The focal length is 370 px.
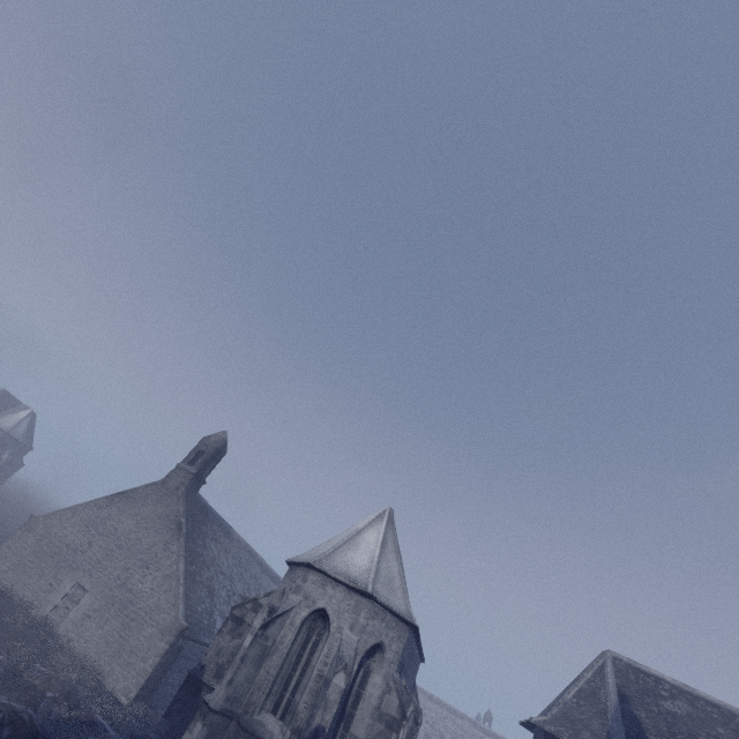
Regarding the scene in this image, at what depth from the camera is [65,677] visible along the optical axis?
12688 millimetres

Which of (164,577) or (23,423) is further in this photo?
(23,423)

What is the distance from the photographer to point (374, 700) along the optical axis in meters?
13.9

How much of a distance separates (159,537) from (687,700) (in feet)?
91.0

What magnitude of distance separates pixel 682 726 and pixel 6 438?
259ft

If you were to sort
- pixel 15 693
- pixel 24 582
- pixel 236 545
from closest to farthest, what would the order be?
pixel 15 693
pixel 24 582
pixel 236 545

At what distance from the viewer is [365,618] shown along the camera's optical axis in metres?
14.5

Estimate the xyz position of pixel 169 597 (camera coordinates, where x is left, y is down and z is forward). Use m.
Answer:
(10.14, 11.54, 18.70)

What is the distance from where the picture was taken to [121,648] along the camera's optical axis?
17422 mm

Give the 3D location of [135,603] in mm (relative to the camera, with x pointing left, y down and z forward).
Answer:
(11905, 11905, 18812)

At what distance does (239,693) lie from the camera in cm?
1301

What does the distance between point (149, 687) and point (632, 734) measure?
20.8 m

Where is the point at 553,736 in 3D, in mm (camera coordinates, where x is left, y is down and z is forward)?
(-8131, 16185, 16312)

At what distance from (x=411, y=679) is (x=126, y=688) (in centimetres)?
1396

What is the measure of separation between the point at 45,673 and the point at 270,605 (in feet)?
24.5

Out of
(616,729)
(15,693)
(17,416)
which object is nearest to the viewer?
(15,693)

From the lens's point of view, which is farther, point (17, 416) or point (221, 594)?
point (17, 416)

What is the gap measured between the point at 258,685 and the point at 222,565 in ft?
45.2

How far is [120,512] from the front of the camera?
2277 centimetres

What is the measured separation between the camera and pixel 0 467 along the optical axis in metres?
55.1

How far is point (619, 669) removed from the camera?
1825cm

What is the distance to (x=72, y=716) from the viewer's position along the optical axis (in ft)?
37.6

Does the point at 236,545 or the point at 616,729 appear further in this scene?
the point at 236,545
